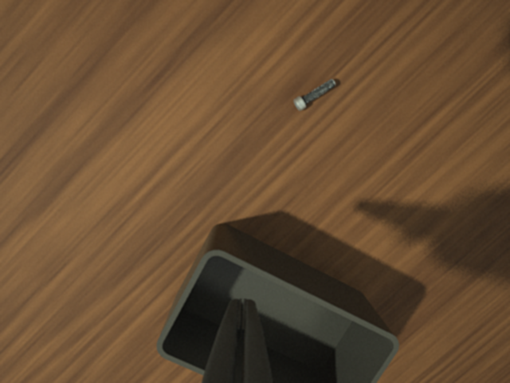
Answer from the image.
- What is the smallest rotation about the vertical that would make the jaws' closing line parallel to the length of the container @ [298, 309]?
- roughly 27 degrees
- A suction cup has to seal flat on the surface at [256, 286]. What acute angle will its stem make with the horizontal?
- roughly 90 degrees
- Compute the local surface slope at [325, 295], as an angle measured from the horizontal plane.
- roughly 90 degrees
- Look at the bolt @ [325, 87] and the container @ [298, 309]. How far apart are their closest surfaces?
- roughly 9.6 cm
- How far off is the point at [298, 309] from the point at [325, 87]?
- roughly 16.6 cm
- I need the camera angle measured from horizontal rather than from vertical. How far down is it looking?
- roughly 79 degrees
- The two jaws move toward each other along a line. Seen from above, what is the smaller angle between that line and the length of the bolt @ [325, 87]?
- roughly 33 degrees
